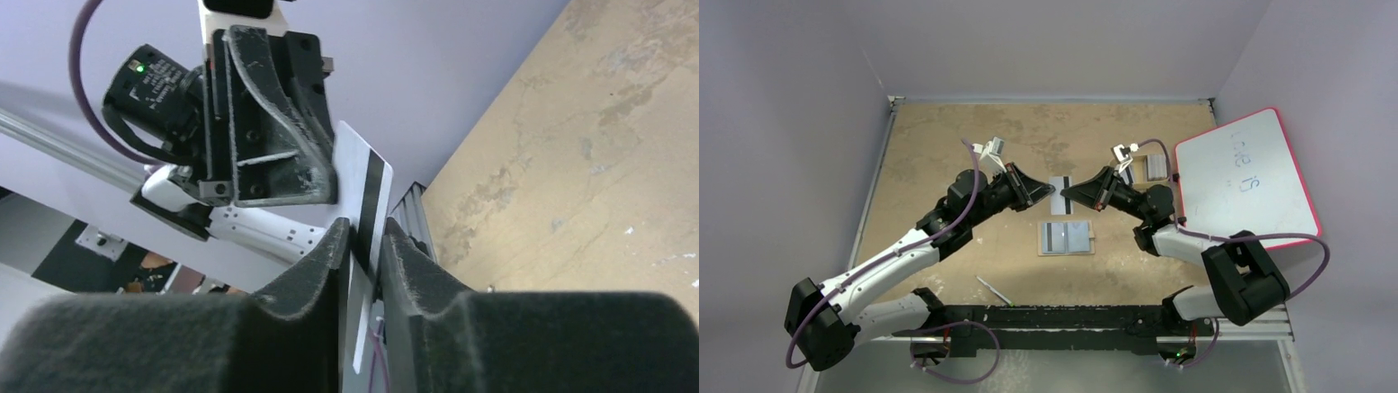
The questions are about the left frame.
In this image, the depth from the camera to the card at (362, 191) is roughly 0.136 m.
